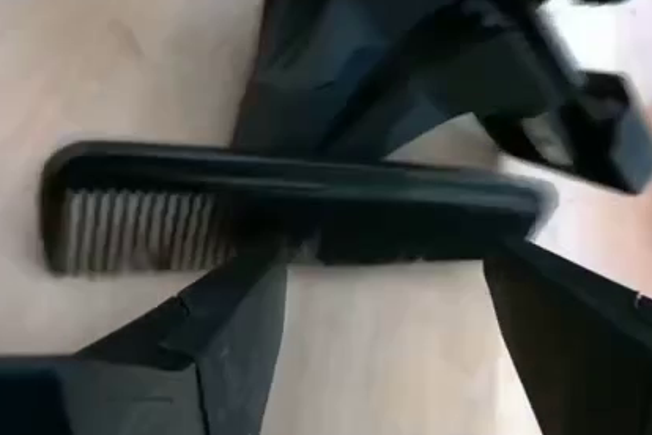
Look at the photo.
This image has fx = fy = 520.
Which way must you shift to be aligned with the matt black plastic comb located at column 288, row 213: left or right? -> Left
